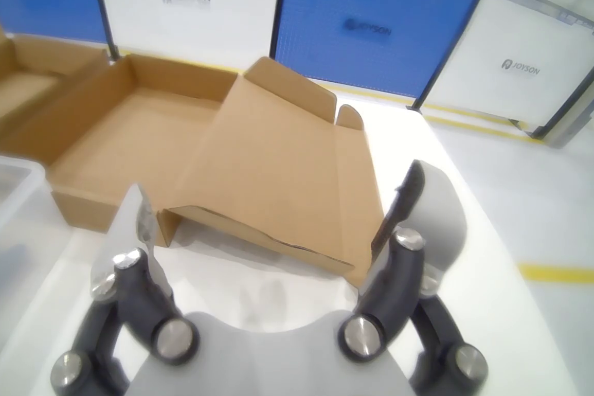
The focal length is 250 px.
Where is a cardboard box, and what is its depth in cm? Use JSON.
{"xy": [252, 155], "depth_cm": 33.2}
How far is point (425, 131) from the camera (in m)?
0.546
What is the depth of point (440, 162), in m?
0.473
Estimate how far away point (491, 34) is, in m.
2.074
